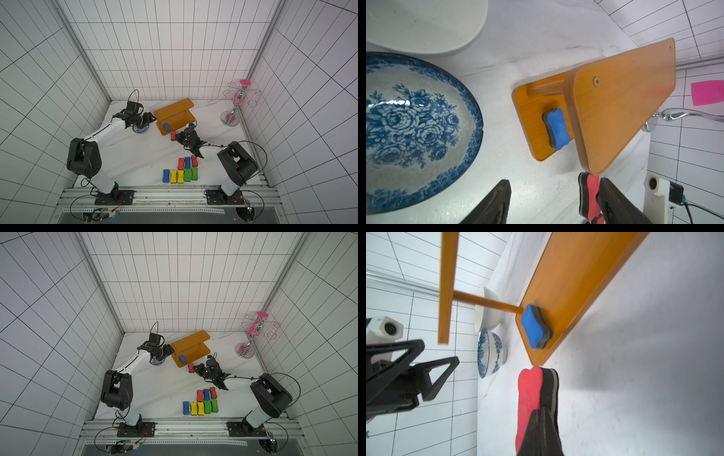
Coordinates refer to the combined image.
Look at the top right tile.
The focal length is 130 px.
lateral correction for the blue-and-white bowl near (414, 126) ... Left
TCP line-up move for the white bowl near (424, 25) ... 14.8 centimeters to the left; 10.6 centimeters up
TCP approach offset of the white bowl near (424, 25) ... 11.0 centimeters
